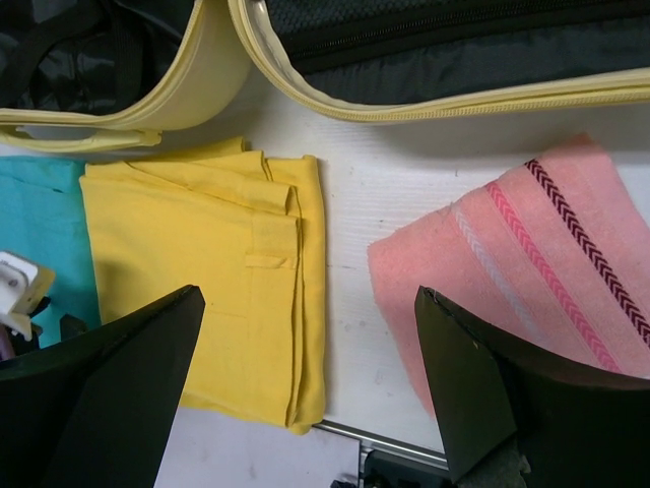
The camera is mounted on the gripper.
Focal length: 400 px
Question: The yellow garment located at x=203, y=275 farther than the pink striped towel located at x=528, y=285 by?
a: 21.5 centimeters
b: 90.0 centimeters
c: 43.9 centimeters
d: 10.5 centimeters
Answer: d

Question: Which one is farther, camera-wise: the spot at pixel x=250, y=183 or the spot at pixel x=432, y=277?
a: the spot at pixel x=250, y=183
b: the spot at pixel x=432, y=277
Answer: a

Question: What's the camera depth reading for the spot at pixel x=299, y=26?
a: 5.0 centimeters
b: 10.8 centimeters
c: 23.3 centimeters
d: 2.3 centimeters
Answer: c

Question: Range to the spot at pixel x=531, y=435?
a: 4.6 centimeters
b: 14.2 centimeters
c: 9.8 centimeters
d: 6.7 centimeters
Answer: d

